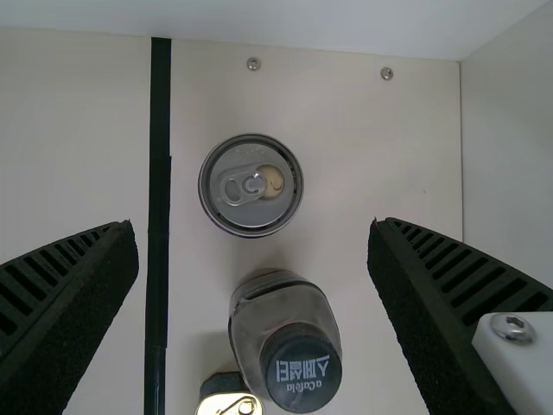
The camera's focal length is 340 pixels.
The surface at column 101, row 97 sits 31.4 cm from the camera.
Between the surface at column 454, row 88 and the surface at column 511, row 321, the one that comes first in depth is the surface at column 511, row 321.
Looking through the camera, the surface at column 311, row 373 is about 16.5 cm away.
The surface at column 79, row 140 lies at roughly 30.9 cm from the camera.
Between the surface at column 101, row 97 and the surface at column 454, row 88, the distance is 36.2 cm.
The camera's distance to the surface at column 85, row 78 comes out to 31.2 cm.
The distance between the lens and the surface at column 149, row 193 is 31.6 cm.
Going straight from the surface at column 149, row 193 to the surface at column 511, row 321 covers 30.3 cm.
